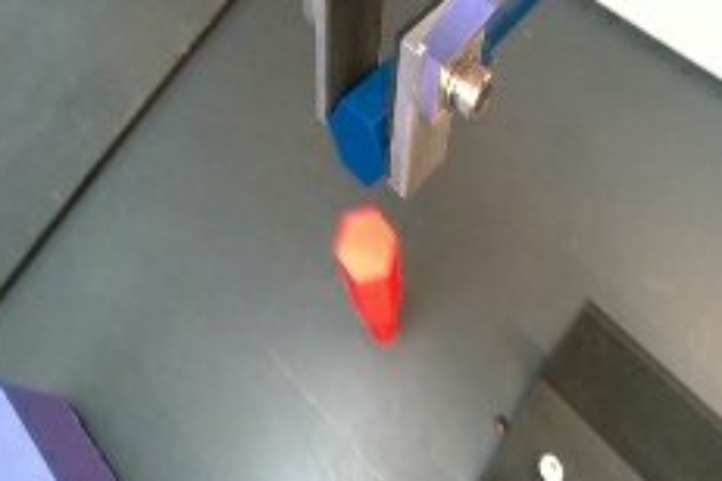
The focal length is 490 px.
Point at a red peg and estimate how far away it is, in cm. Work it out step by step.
Location: (367, 245)
Edge pixels: (344, 277), (396, 273)
Size in the image = √((396 - 344)² + (277 - 273)²) = 52 px
Physical size ≈ 2.0 cm
Distance = focal length · physical size / size in the image = 490 · 2.0 / 52 = 18.8 cm
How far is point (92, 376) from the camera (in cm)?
28.9
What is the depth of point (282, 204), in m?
0.30
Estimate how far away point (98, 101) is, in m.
0.32
